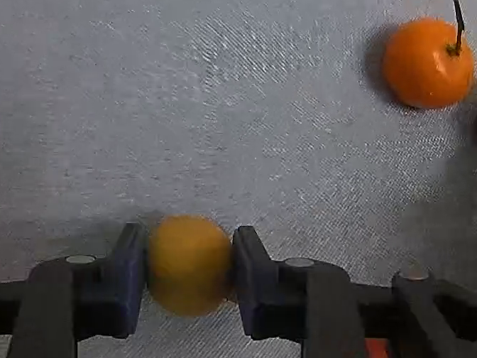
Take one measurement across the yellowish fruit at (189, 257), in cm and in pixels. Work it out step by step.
True span: about 2.6 cm
Edge pixels: (189, 216), (189, 316)
Apparent span = 316 - 216 = 100 px
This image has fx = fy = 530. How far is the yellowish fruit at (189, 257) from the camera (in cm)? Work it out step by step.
Depth = focal length * true span / apparent span = 530 * 2.6 / 100 = 13.8 cm
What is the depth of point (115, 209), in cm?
18.1
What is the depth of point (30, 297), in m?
0.09
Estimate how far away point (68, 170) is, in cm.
18.5
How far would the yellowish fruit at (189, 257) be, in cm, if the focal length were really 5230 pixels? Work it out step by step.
Depth = focal length * true span / apparent span = 5230 * 2.6 / 100 = 136.0 cm
